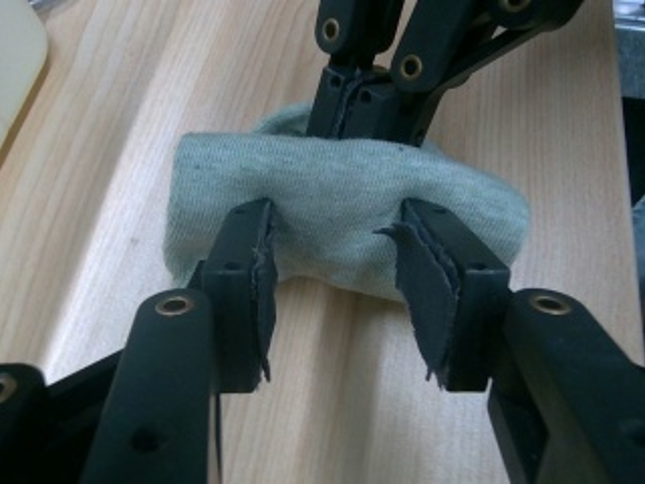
Question: The point at (533,162) from the light wooden table at (130,152), distance?
Answer: ~14.3 cm

Question: Which is at less depth: the light wooden table at (130,152) or the point at (317,103)?
Answer: The point at (317,103)

Question: How far off is the point at (335,394) from whoever took this picture?
Answer: ~12.6 cm

Question: i need the depth for the point at (47,454)
Answer: ~5.9 cm

